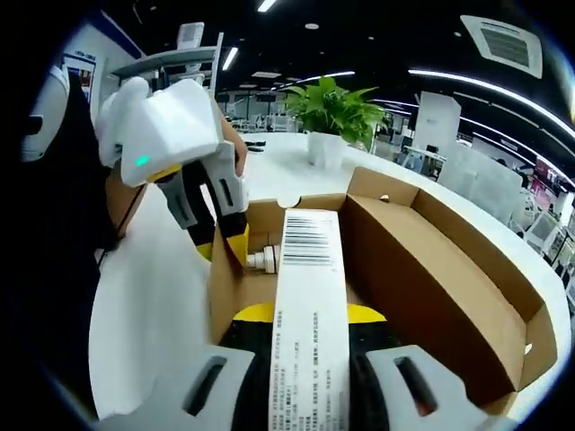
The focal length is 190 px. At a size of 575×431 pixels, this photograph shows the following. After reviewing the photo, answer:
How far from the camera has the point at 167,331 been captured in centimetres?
13.8

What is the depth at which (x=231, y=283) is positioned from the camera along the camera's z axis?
168 millimetres

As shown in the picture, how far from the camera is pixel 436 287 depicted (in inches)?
4.53

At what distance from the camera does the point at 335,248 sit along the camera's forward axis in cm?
8.6

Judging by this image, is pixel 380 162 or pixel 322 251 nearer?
pixel 322 251

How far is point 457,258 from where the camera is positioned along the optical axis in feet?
0.560

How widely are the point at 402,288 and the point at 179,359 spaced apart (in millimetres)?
226

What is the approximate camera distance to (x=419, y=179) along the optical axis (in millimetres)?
746

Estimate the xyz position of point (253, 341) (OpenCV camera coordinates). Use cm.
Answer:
(-1.9, 5.0, 6.5)

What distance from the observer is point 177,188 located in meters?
0.151

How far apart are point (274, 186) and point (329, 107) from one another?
32.5cm

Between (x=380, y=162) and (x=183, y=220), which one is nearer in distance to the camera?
(x=183, y=220)

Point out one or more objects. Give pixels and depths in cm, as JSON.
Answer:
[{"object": "open brown cardboard shoe box", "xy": [431, 260], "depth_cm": 14.4}, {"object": "barcode label", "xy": [310, 323], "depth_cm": 6.3}, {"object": "white cap", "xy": [263, 260], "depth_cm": 22.2}, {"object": "white pot", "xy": [326, 151], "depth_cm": 62.7}]

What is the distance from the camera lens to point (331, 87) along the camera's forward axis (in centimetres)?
49.9

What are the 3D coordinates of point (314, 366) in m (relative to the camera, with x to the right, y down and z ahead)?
(0.005, 0.052, 0.052)

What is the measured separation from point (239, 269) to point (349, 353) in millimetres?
178

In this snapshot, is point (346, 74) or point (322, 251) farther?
point (346, 74)

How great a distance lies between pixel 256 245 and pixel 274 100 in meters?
6.049
